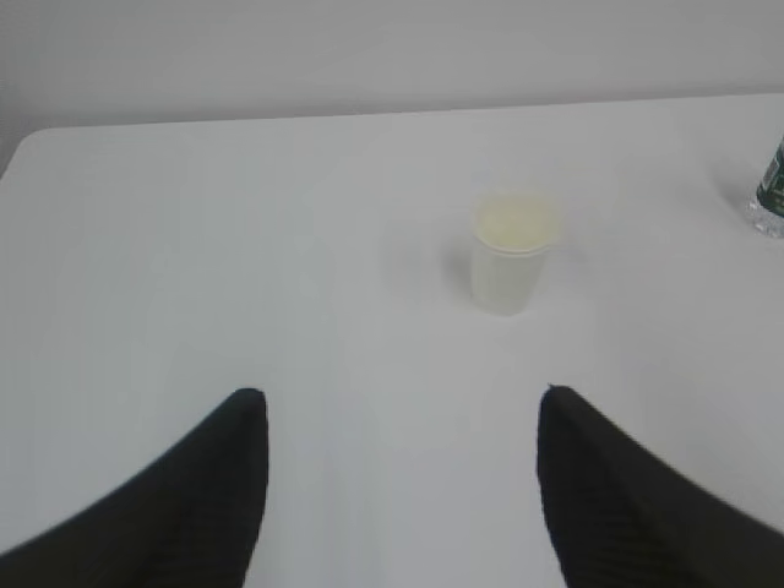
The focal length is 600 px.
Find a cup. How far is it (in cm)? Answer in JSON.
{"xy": [518, 226], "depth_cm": 47.7}
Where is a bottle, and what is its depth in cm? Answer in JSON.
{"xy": [766, 207], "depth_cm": 58.7}
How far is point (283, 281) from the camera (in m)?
0.527
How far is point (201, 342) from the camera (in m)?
0.481
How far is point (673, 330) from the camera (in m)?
0.503
